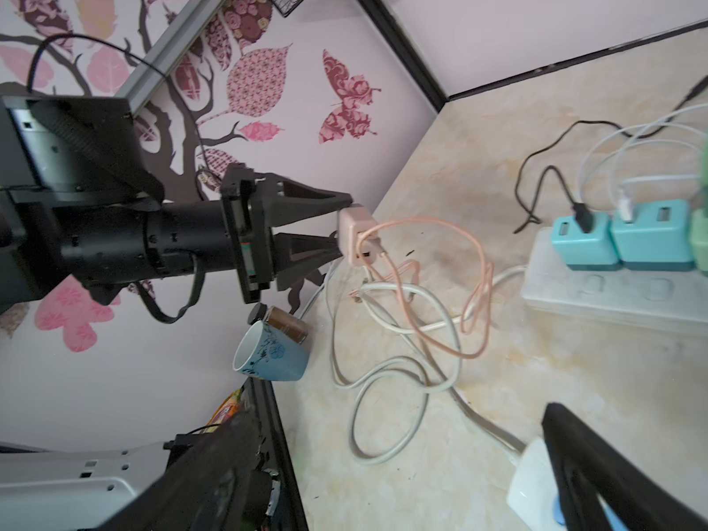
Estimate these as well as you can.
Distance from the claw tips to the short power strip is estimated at 22 centimeters.
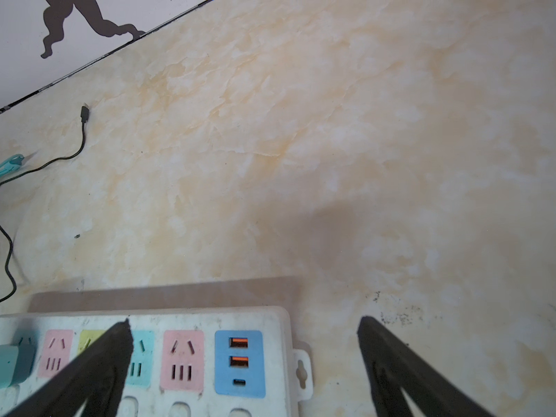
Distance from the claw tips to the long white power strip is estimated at 8 centimeters.
